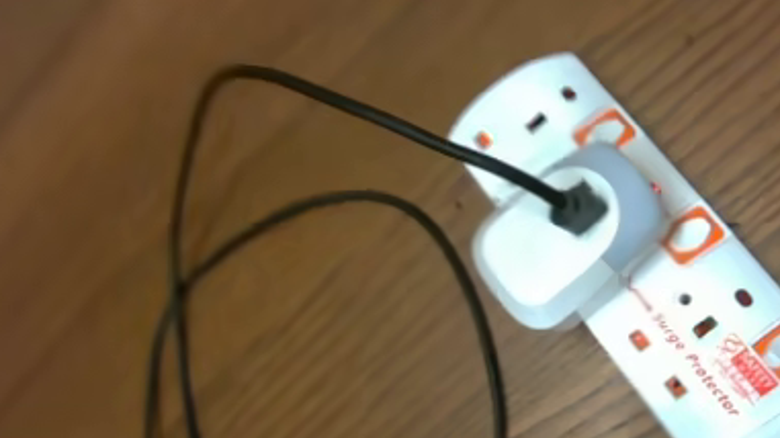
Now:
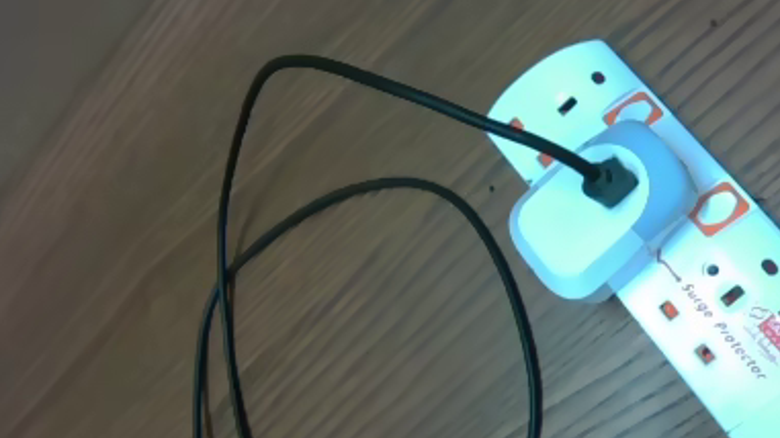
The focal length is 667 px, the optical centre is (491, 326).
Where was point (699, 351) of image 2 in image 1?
[669, 383]
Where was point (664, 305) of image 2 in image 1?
[634, 335]
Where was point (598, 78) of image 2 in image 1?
[569, 94]
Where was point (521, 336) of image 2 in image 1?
[486, 361]
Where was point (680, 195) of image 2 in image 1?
[652, 223]
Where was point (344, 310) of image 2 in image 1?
[304, 328]
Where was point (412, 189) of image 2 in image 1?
[376, 203]
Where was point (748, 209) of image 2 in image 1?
[722, 236]
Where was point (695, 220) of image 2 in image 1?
[667, 247]
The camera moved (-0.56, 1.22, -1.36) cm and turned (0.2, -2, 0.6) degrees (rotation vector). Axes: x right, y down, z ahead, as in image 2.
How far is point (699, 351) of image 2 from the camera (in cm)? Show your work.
Same point in image 1: (669, 383)
Lens distortion: small
Corrected for the turn = (669, 383) rotated by (-0.2, 2, -0.6) degrees = (695, 384)
Disparity in y = 384 - 351 = 33 px
Pixels from centre = 384 - 326 = 58 px
Depth = (focal length * move down - pixels from centre * move ahead) / disparity = (667 * 1.22 - 58 * (-1.36)) / 33 = (813.74 - (-78.88)) / 33 = 892.62 / 33 = 27.0 cm
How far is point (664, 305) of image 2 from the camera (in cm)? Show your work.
Same point in image 1: (634, 335)
Lens distortion: small
Corrected for the turn = (634, 335) rotated by (-0.2, 2, -0.6) degrees = (659, 336)
Disparity in y = 336 - 305 = 31 px
Pixels from centre = 336 - 326 = 10 px
Depth = (focal length * move down - pixels from centre * move ahead) / disparity = (667 * 1.22 - 10 * (-1.36)) / 31 = (813.74 - (-13.6)) / 31 = 827.34 / 31 = 26.7 cm
